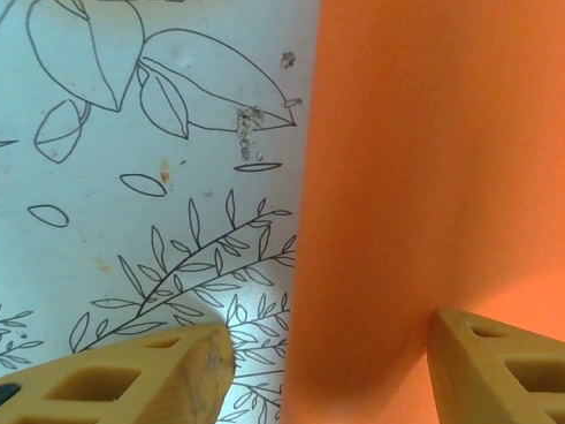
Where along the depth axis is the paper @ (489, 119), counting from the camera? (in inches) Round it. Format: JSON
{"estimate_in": 3}
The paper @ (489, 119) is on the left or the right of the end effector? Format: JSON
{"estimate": "right"}
